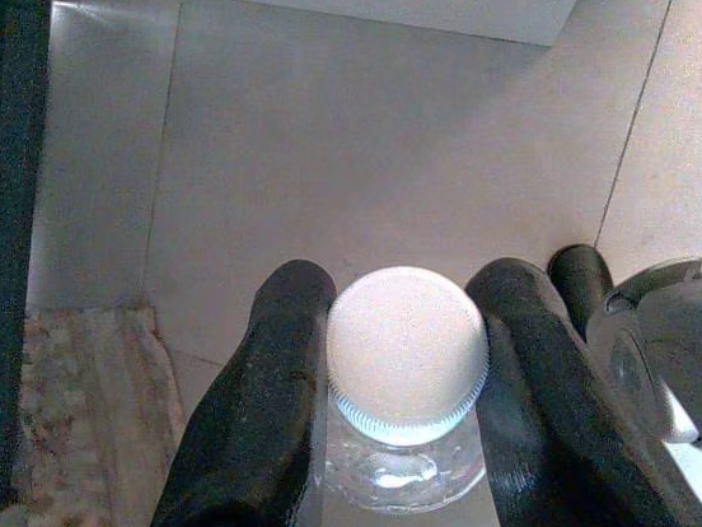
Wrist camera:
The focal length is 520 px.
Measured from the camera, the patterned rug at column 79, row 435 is 76.7cm away.
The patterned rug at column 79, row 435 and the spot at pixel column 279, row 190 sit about 47.1cm from each other.
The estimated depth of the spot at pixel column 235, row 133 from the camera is 68.6cm.
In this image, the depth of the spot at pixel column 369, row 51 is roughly 63.3cm.
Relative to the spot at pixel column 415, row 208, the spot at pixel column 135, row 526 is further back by 12.4cm.
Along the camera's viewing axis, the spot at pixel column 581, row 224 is 60.1cm out.
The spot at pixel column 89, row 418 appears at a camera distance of 76.1cm.
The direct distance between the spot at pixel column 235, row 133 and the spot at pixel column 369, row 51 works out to 20.1cm.
